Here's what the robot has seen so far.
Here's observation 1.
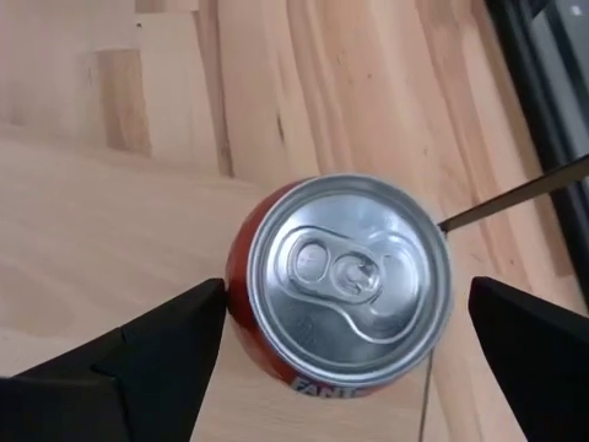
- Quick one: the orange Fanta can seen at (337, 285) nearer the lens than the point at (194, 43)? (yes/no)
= Yes
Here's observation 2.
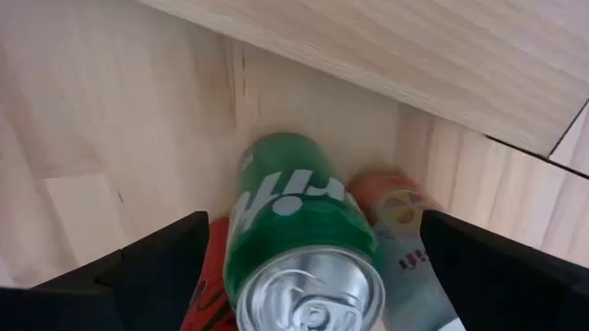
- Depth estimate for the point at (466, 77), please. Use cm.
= 17
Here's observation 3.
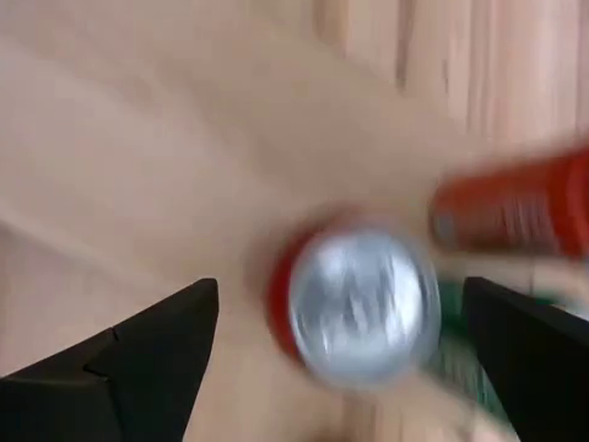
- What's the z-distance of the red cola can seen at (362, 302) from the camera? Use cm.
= 15
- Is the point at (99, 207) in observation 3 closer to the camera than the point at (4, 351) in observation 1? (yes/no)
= No
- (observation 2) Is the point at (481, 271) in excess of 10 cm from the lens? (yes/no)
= No
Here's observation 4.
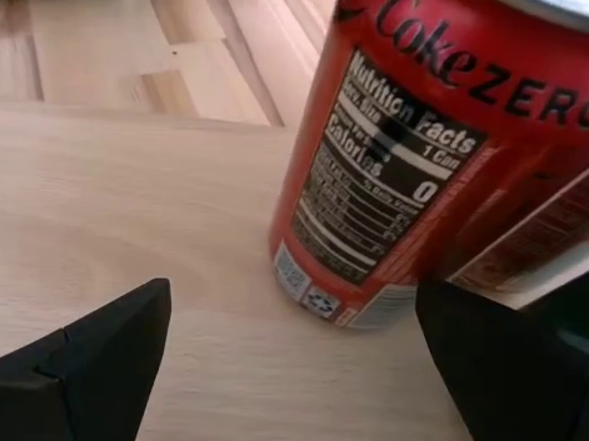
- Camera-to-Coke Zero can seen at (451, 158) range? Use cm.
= 8
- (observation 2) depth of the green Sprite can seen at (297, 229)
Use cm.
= 10
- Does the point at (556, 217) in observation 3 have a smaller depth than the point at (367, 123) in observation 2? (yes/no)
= Yes
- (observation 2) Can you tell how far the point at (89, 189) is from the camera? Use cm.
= 21
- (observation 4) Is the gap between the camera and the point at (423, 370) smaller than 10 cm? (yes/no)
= No
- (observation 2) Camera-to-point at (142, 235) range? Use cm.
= 22
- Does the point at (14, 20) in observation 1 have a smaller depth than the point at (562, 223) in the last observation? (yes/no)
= No
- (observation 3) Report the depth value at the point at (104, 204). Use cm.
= 24
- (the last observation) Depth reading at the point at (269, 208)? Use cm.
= 19
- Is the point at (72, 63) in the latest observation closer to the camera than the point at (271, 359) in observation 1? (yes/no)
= No
